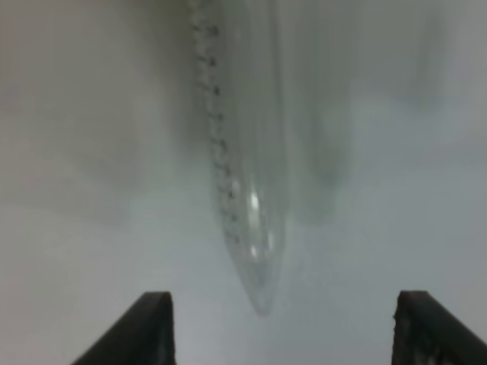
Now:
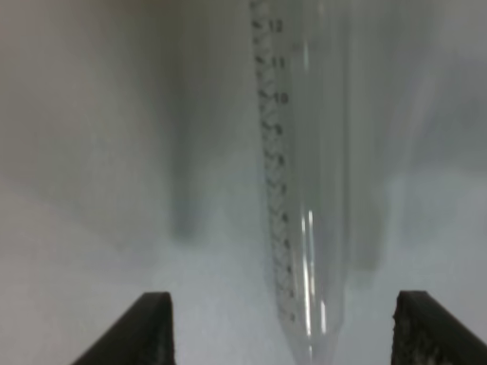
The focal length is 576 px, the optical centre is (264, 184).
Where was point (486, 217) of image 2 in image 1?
[409, 152]
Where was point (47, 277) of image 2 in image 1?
[9, 216]
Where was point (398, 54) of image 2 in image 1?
[325, 1]
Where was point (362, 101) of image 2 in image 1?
[295, 45]
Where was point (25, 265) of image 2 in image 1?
out of view
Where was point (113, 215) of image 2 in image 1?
[69, 156]
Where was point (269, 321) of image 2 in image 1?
[219, 255]
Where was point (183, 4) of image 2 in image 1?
out of view
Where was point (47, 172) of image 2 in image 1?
[6, 114]
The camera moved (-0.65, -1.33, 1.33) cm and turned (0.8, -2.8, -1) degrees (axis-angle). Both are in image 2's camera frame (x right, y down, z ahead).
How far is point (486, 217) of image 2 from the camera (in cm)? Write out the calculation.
Match in image 1: (409, 152)
Lens distortion: small
With the camera's turn undone = (409, 152) rotated by (-0.8, 2.8, 1) degrees = (440, 162)
Parallax in y = 162 − 217 = -55 px
Pixels from centre = 162 − 184 = -22 px
Depth = (focal length × move down − pixels from centre × move ahead) ÷ parallax = (576 × (-1.33) − (-22) × 1.33) ÷ (-55) = (-766.08 − (-29.26)) ÷ (-55) = -736.82 ÷ (-55) = 13.4 cm
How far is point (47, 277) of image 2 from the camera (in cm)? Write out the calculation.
Match in image 1: (9, 216)
Lens distortion: small
With the camera's turn undone = (9, 216) rotated by (-0.8, 2.8, 1) degrees = (41, 219)
Parallax in y = 219 − 277 = -58 px
Pixels from centre = 219 − 184 = 35 px
Depth = (focal length × move down − pixels from centre × move ahead) ÷ parallax = (576 × (-1.33) − 35 × 1.33) ÷ (-58) = (-766.08 − 46.55) ÷ (-58) = -812.63 ÷ (-58) = 14.0 cm
